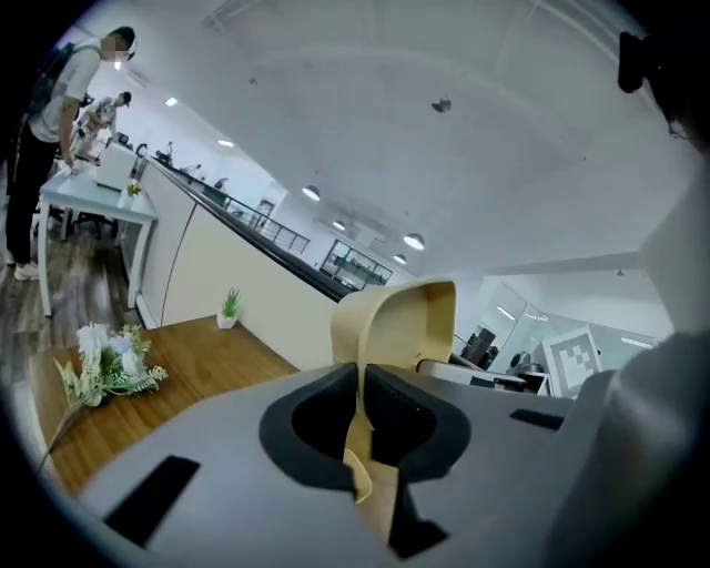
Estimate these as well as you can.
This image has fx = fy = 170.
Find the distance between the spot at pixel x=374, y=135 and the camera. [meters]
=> 2.48
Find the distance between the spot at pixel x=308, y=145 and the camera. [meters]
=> 3.36
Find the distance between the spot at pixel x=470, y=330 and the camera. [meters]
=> 2.55
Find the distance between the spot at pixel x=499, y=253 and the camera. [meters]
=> 2.08
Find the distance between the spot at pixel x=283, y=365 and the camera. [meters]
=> 0.46
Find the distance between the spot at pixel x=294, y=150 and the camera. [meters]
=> 3.42
